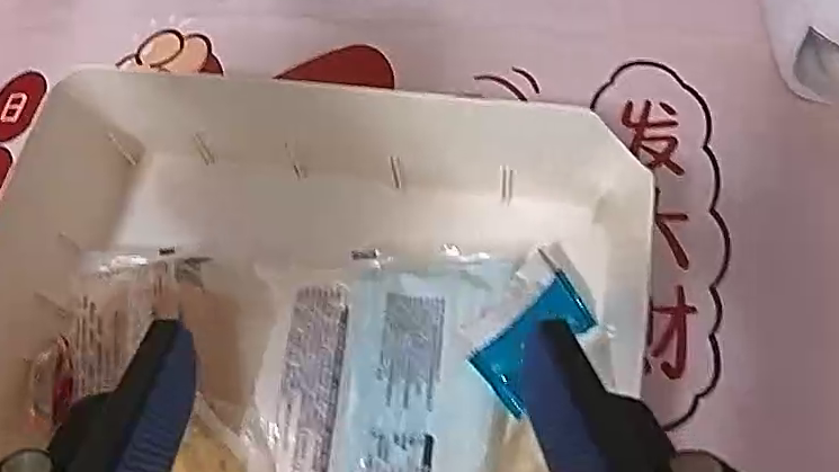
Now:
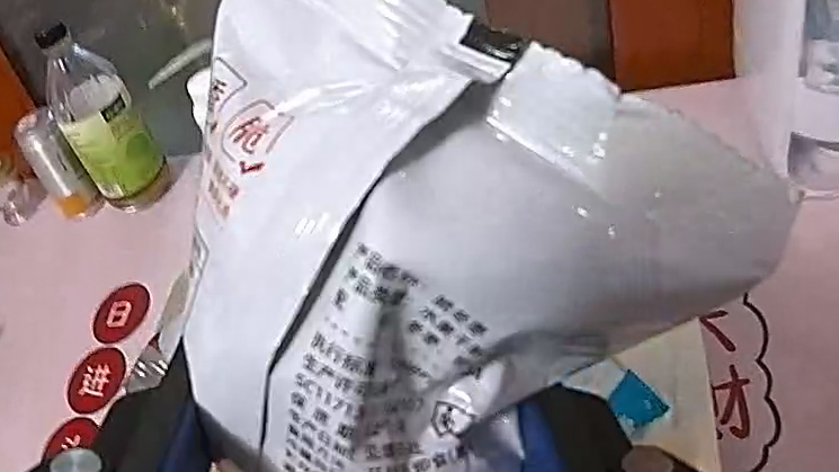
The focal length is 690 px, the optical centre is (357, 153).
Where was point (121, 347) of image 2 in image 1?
[11, 148]
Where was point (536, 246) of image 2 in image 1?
moved
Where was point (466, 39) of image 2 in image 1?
moved
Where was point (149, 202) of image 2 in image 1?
out of view
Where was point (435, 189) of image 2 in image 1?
moved
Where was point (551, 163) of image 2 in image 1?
moved
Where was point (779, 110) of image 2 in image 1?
out of view
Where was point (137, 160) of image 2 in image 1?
out of view
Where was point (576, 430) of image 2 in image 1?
on the gripper
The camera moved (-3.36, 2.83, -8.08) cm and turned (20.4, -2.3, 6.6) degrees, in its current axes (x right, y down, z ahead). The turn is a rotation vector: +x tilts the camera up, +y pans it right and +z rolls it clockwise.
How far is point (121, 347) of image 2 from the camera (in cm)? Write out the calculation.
Match in image 1: (11, 148)
Lens distortion: too large to triangulate
Estimated depth ≈ 51.2 cm
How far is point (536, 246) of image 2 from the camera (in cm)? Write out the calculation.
Match in image 1: it moved, so can't triangulate
Estimated depth ≈ 7.5 cm
